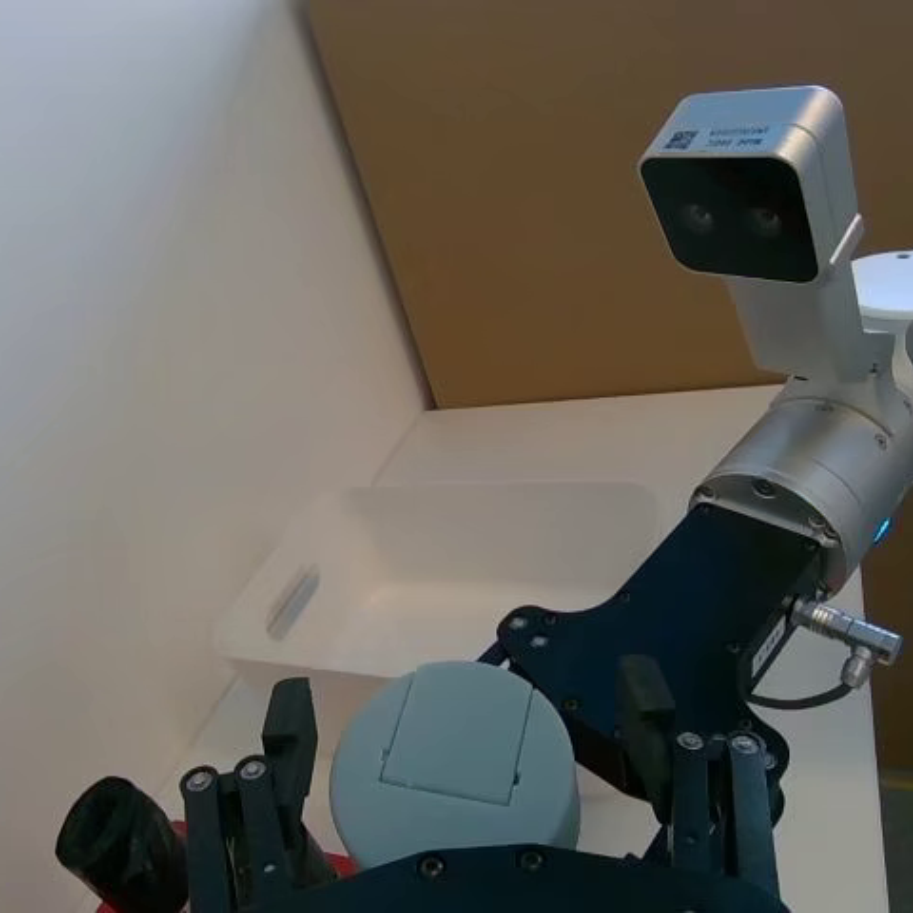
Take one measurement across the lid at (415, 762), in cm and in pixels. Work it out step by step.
Actual size ≈ 5.1 cm
Opposite edges: (332, 771), (571, 748)
Size in the image = √((571 − 332)² + (771 − 748)²) = 240 px
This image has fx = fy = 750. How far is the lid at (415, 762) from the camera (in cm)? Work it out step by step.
Distance from the camera = focal length × actual size / size in the image = 750 × 5.1 / 240 = 15.9 cm
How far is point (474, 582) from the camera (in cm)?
65.4
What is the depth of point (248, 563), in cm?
69.2
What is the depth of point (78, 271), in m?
0.541
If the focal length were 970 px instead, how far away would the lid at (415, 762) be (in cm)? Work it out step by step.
Distance from the camera = focal length × actual size / size in the image = 970 × 5.1 / 240 = 20.6 cm
